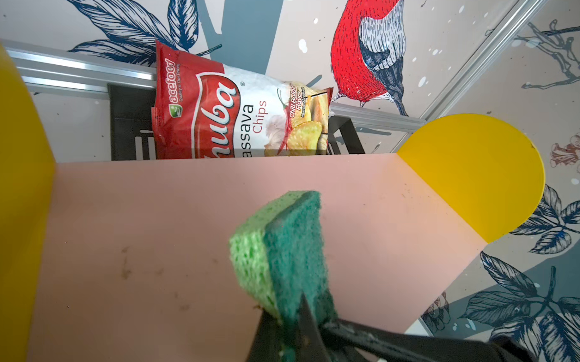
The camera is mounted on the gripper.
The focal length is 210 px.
Input: Nearer to camera: point 474,311, or point 473,164?
A: point 473,164
B: point 474,311
Output: A
Input: distance camera point 208,342
A: 7.8 cm
B: 29.1 cm
C: 18.8 cm
D: 12.1 cm
Output: D
Input: Is point 497,121 less than 10 cm from the camera?
A: No
B: Yes
Output: A
